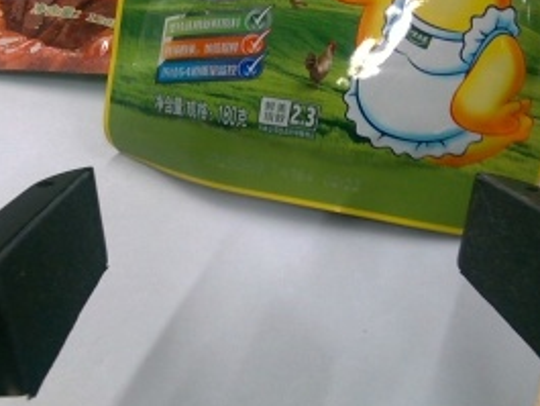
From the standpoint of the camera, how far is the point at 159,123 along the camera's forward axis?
156mm

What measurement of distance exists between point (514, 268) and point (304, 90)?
0.09 meters

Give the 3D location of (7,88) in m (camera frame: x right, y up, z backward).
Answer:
(-0.114, 0.049, -0.186)

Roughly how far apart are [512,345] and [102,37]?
19.6 cm

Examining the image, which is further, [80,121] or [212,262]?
[80,121]

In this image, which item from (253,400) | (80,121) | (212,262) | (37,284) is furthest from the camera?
(80,121)

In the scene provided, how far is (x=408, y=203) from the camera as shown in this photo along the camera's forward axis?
150 mm

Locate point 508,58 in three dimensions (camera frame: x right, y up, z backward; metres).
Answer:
(0.075, 0.045, -0.141)

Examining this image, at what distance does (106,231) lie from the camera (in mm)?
150

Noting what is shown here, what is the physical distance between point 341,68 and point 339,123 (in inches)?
0.70

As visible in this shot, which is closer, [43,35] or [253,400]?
[253,400]

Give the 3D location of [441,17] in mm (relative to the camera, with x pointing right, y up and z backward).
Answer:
(54, 58, -141)

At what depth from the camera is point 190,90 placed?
152 millimetres

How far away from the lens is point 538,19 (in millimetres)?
139

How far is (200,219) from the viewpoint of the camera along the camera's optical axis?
15.5 centimetres

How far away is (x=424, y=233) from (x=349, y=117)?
4.9cm

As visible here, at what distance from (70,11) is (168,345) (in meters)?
0.16

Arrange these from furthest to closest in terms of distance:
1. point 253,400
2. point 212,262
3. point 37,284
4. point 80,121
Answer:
point 80,121, point 212,262, point 253,400, point 37,284

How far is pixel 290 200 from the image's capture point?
152 mm

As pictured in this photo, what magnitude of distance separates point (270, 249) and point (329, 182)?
3.0cm

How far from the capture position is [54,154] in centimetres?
16.7

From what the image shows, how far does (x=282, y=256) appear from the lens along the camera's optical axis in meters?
0.15
